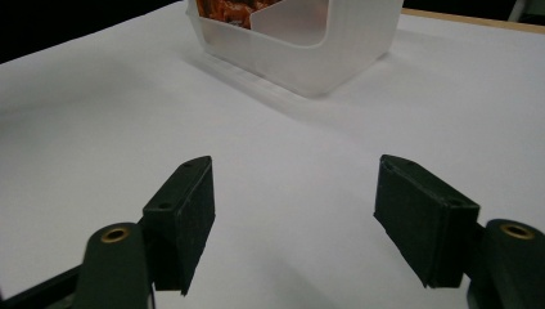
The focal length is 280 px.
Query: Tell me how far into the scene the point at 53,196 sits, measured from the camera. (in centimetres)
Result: about 21.0 centimetres
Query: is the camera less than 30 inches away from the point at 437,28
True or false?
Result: true
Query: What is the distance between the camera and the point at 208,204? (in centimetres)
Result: about 9.1 centimetres
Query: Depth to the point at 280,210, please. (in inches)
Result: about 7.0 inches
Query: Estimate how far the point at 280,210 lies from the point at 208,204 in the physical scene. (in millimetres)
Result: about 92 millimetres
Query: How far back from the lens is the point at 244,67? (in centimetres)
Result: about 31.3 centimetres
